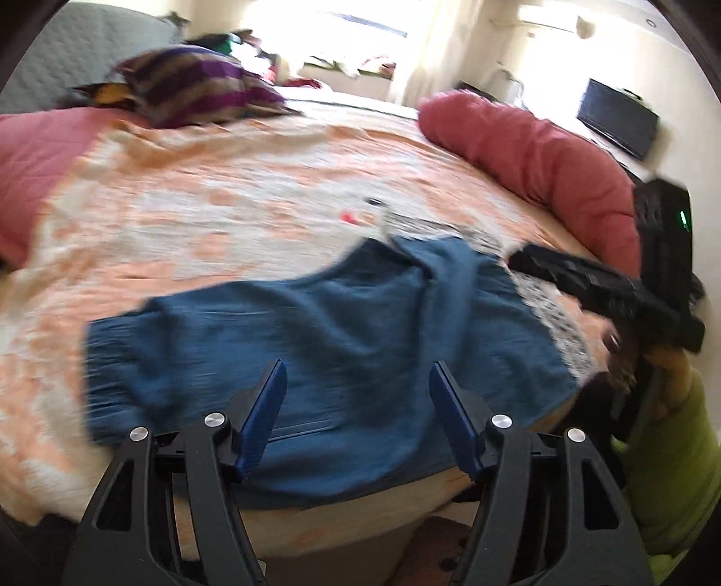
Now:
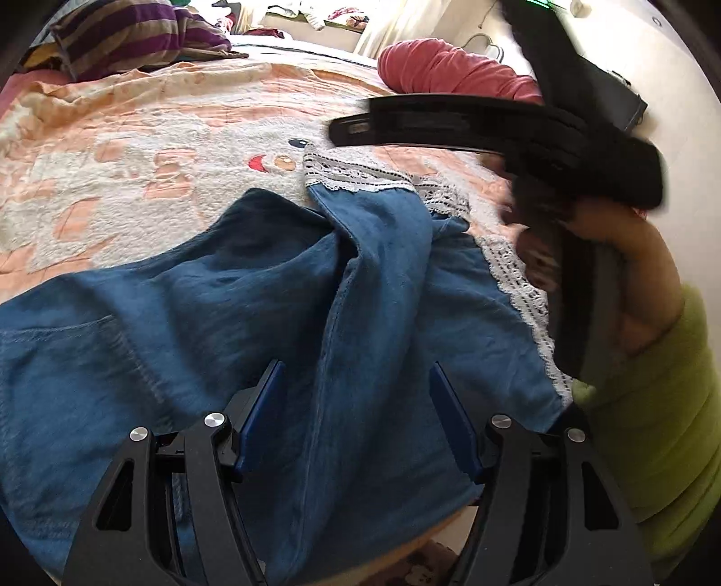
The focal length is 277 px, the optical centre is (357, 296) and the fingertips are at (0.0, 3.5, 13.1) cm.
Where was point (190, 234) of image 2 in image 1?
[321, 265]
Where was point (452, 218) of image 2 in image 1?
[488, 255]
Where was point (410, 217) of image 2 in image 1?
[462, 256]
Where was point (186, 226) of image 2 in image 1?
[315, 260]
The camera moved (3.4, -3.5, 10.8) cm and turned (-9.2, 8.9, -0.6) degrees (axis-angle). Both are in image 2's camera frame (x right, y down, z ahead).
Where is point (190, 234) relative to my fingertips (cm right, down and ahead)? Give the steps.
Match in image 1: (321, 265)
Lens distortion: too large to triangulate
Estimated depth ≈ 17.1 cm
Right of the camera ≈ -12.1 cm
Down from the camera ≈ -4.5 cm
Offset = (right, down, depth) - fingertips = (-12.1, -4.5, 17.1) - (0.0, 3.5, 13.1) = (-12.1, -8.0, 4.0) cm
Is that point where the fingertips would close? no
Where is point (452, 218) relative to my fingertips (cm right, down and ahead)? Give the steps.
Match in image 1: (488, 255)
Lens distortion: small
Without the rotation = (488, 255) rotated by (9.2, -8.9, 0.6) degrees = (443, 213)
Parallax in x = 443 - 452 = -9 px, too small to triangulate
Estimated depth ≈ 26.5 cm
Right of the camera ≈ 9.7 cm
Down from the camera ≈ -8.0 cm
Offset = (right, down, depth) - fingertips = (9.7, -8.0, 26.5) - (0.0, 3.5, 13.1) = (9.7, -11.5, 13.4) cm
Is that point where the fingertips would close? no
